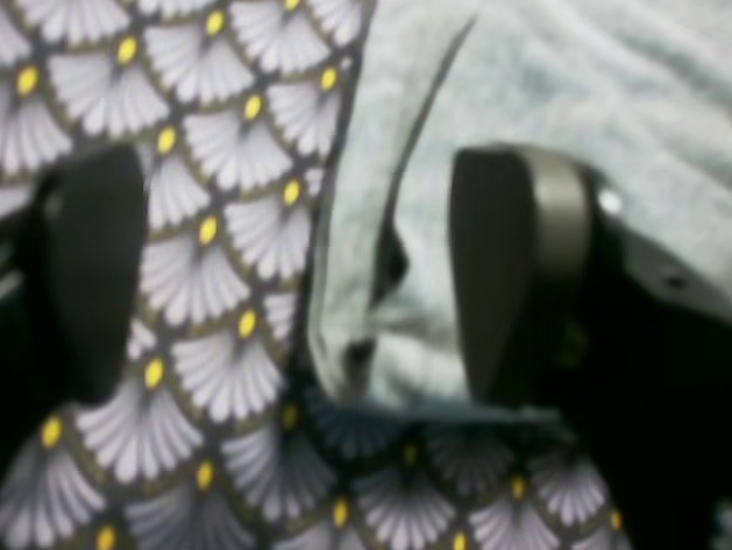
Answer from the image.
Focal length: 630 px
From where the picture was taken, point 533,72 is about 0.230 m away.
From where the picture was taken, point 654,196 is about 0.248 m away.
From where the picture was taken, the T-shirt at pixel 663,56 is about 0.264 m away.
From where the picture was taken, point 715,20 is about 0.281 m away.
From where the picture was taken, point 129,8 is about 0.171 m away.
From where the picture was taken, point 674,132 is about 0.260 m away.
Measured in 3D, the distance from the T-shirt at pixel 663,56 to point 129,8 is 0.210 m.
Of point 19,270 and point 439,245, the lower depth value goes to point 19,270.
